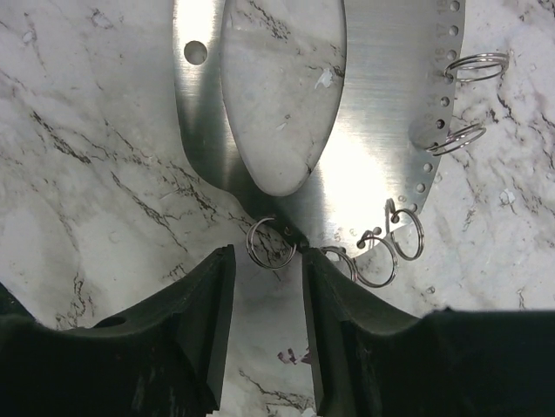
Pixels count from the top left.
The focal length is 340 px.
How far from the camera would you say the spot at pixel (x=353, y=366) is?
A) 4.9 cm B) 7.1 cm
A
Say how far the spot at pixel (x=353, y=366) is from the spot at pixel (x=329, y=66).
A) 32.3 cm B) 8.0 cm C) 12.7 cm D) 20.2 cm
C
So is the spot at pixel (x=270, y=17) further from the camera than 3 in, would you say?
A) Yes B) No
A
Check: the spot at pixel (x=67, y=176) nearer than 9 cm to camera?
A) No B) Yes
A
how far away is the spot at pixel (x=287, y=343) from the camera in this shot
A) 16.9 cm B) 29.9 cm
A
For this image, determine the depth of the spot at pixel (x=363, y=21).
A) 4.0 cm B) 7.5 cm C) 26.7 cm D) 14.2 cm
D
